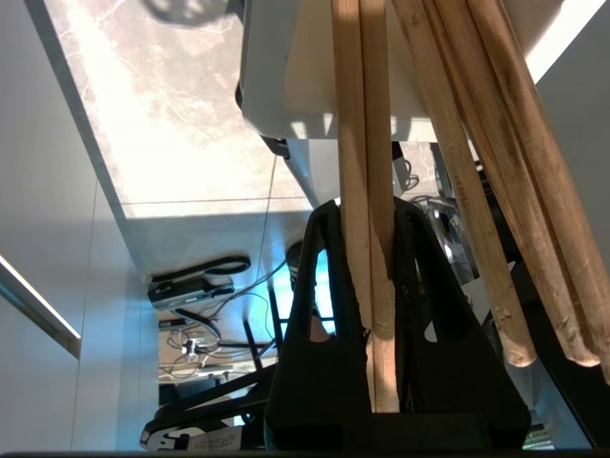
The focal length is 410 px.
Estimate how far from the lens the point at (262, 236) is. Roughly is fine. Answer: 1.35 metres
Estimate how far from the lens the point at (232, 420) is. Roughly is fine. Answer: 0.34 metres
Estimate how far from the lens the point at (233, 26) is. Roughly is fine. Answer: 0.72 metres
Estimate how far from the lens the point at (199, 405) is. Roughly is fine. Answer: 0.36 metres
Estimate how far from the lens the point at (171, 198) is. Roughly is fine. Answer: 1.10 metres
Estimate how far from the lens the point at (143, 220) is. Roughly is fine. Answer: 1.16 metres
